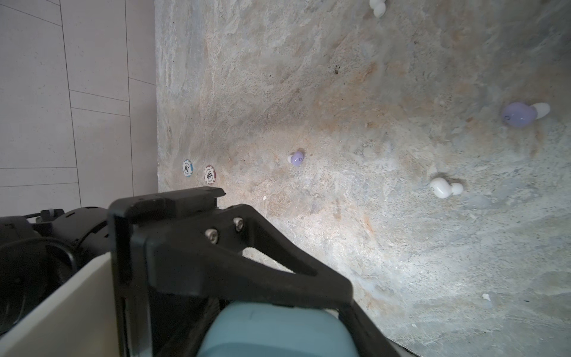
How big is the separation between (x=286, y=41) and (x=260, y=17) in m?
0.070

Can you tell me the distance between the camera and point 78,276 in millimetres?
79

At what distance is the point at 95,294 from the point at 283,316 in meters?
0.077

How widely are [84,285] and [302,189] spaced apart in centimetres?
27.6

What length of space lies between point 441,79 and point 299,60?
7.17 inches

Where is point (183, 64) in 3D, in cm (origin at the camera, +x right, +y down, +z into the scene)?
(-21.9, -28.6, 47.5)

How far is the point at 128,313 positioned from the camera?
0.291 feet

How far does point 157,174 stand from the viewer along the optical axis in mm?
676

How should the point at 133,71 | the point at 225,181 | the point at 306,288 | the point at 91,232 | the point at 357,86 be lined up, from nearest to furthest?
the point at 306,288, the point at 91,232, the point at 357,86, the point at 225,181, the point at 133,71

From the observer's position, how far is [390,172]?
24.9 centimetres

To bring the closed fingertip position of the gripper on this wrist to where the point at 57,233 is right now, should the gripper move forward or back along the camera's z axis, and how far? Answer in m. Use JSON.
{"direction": "forward", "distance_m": 0.041}

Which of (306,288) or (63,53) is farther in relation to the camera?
(63,53)

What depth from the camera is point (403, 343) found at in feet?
0.857

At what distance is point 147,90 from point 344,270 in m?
0.700

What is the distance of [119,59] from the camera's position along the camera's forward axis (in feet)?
1.769

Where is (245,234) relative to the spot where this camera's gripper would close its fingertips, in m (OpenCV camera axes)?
(-0.016, -0.028, 0.017)

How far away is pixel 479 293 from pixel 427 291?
1.77 inches

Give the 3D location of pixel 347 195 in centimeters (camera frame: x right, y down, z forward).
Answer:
(10.2, 0.3, 28.3)

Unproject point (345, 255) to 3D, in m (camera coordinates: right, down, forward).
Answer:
(0.103, 0.086, 0.294)

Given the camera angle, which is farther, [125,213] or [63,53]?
[63,53]

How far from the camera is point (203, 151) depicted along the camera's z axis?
18.36 inches

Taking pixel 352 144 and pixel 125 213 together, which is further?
pixel 352 144

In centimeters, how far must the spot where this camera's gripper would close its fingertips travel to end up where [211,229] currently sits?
4.5

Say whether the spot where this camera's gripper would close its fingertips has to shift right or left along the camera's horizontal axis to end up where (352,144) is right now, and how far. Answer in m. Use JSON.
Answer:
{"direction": "right", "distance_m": 0.106}

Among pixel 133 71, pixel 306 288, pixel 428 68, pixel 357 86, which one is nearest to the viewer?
pixel 306 288

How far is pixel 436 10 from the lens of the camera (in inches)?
8.20

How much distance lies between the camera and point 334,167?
11.39 inches
